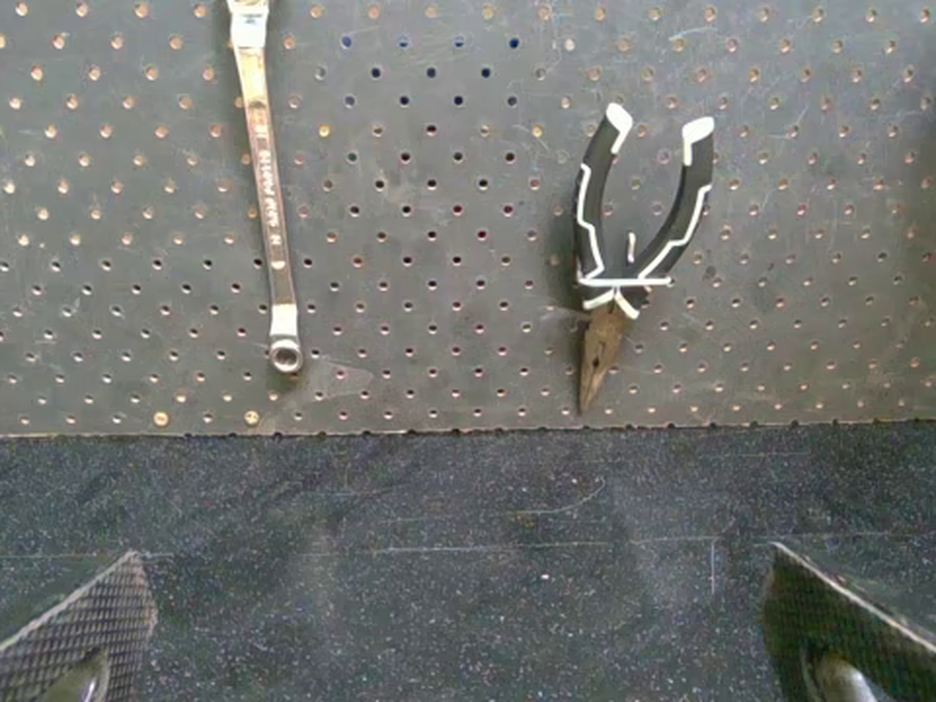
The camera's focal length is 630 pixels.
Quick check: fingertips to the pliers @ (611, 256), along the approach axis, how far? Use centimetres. Still 25.7 cm.
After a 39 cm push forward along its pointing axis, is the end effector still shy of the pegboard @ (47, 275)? nope
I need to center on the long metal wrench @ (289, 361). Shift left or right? Left, judging by the image.
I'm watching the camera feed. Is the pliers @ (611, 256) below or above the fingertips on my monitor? In the 2D image, the pliers @ (611, 256) is above the fingertips.
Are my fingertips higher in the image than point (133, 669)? Yep.
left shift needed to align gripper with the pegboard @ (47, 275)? yep
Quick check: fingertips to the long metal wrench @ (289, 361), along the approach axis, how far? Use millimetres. Something like 237 mm.
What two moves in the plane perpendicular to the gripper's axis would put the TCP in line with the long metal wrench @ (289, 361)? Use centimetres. It's 9.9 cm to the left and 8.8 cm down in the gripper's frame.
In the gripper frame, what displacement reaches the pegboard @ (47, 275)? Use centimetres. The TCP reaches the pegboard @ (47, 275) after a tool-frame translation of 22.1 cm to the left, 3.7 cm down and 22.9 cm forward.
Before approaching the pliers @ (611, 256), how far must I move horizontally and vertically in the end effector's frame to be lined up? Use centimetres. The sideways and vertical offset from the gripper's axis to the pliers @ (611, 256) is 7.4 cm to the right and 3.0 cm down.
